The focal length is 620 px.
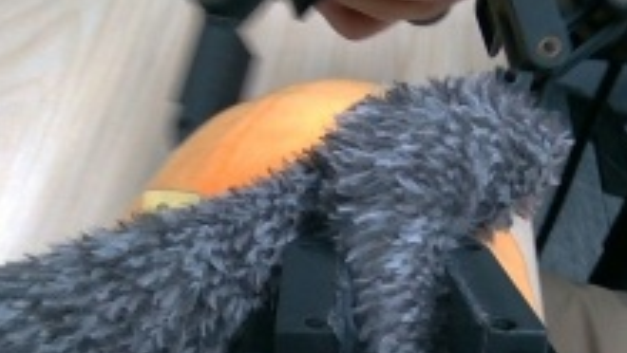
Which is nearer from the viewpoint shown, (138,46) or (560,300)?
(138,46)

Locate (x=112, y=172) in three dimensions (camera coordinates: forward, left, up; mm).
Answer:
(257, 82, 1)

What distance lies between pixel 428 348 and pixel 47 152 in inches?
8.53

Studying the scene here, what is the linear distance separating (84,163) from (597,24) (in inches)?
7.69

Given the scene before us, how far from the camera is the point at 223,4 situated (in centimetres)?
16.3

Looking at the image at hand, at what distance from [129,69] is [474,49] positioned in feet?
0.649

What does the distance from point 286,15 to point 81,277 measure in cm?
28.9

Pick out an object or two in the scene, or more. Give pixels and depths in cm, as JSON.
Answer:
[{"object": "grey fuzzy cloth", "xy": [66, 325], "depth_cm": 8.4}, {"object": "pumpkin", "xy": [237, 146], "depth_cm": 13.2}]

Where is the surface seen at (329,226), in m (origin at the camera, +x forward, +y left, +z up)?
(0.099, -0.003, -0.008)

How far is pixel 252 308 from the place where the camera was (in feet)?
0.306

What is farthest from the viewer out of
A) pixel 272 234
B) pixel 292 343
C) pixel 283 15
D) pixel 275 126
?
pixel 283 15

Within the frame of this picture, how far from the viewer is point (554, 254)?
1.180 meters

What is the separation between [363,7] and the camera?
23.7cm

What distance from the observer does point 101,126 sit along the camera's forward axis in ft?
0.895

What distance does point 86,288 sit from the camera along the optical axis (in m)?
0.088

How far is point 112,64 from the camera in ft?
0.990

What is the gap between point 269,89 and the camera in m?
0.314

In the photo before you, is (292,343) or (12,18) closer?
(292,343)
